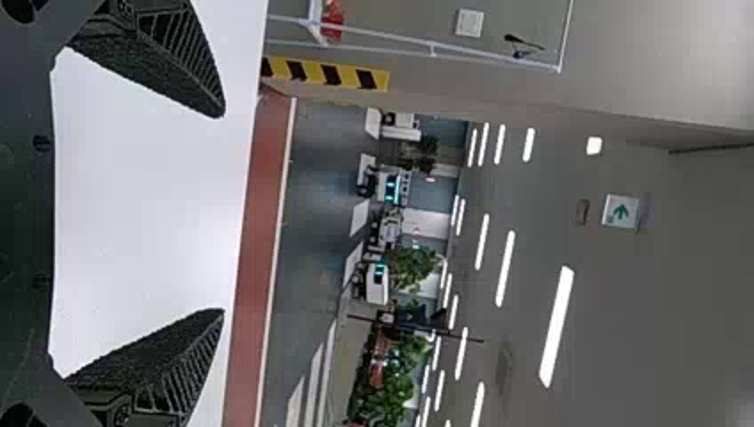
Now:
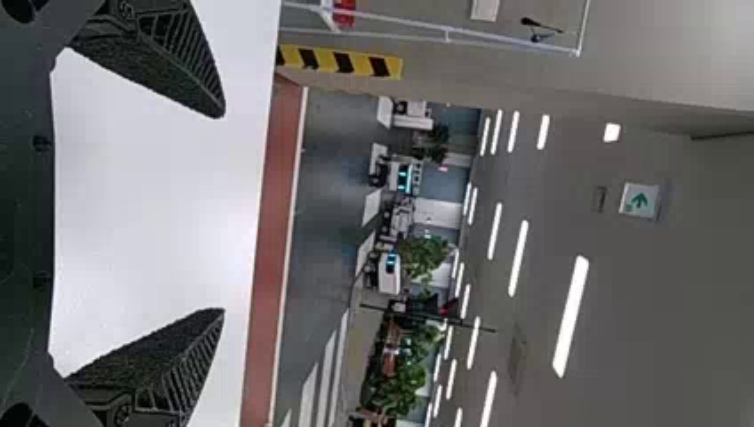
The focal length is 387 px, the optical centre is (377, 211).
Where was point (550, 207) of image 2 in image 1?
[536, 218]
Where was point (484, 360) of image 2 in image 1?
[472, 371]
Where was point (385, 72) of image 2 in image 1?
[371, 84]
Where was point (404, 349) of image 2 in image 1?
[392, 360]
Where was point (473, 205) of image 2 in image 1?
[461, 216]
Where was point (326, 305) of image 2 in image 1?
[313, 316]
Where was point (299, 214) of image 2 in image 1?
[286, 225]
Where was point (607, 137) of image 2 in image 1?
[589, 150]
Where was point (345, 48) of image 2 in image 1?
[332, 61]
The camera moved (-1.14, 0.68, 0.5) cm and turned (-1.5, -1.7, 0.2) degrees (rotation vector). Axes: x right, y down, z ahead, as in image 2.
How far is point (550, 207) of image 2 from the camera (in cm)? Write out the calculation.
Same point in image 1: (536, 218)
Lens distortion: small
Without the rotation = (536, 218) rotated by (1.5, 1.7, -0.2) degrees = (550, 207)
Shift in x = 550 - 550 = 0 px, too small to triangulate
Depth by eye ≈ 518.8 cm
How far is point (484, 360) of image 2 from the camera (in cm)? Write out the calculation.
Same point in image 1: (472, 371)
Lens distortion: small
Without the rotation = (472, 371) rotated by (1.5, 1.7, -0.2) degrees = (484, 360)
Shift in x = 484 - 484 = 0 px, too small to triangulate
Depth by eye ≈ 750.5 cm
